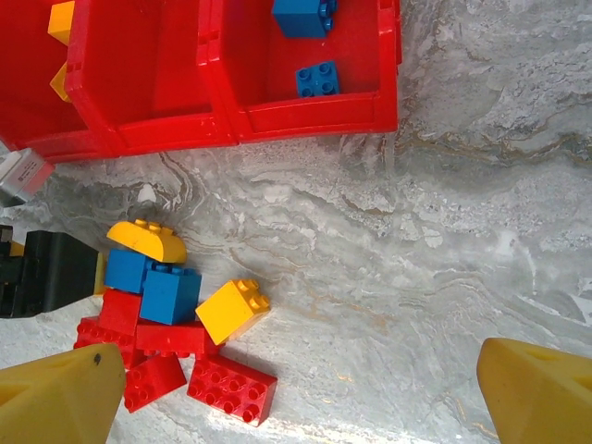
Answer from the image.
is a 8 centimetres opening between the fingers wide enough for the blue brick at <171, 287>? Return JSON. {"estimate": true}
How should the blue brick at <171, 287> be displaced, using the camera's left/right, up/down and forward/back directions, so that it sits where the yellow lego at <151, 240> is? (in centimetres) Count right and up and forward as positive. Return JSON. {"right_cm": -2.1, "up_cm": 3.6, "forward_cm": 1.3}
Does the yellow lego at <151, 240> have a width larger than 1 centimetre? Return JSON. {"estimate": true}
